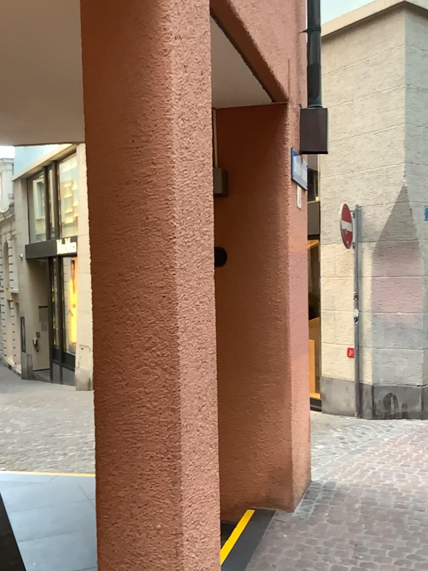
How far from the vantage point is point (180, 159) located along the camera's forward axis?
86.8 inches

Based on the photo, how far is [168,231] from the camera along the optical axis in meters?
2.15

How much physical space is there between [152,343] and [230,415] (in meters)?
2.59

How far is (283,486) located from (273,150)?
226cm

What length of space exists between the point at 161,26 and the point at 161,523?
1.59 meters

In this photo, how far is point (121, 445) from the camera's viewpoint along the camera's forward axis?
6.85 ft

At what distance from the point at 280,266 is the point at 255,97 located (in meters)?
1.08

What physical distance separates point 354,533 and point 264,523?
562 millimetres

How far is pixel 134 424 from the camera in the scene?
2.08 meters

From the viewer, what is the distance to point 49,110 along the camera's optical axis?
441 centimetres

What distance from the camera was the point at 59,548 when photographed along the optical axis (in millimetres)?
4100

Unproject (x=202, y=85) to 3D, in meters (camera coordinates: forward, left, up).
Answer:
(2.28, 0.04, 0.68)

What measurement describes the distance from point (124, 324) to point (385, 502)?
130 inches

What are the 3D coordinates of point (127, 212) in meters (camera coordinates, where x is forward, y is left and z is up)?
(2.06, 0.27, 0.22)

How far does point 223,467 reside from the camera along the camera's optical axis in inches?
182

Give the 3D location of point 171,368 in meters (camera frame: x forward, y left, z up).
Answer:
(2.15, 0.14, -0.27)

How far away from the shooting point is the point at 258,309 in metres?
4.45

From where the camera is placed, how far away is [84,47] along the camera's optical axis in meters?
2.10
